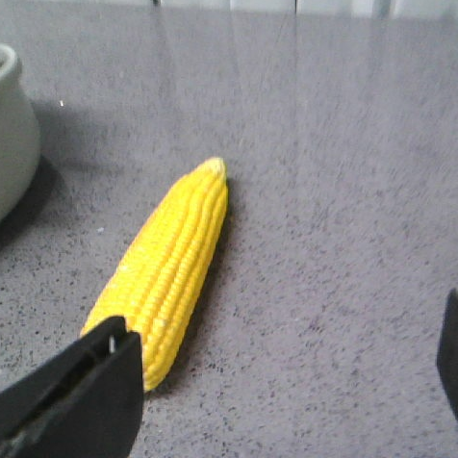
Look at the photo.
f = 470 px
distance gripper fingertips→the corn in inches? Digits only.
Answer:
6
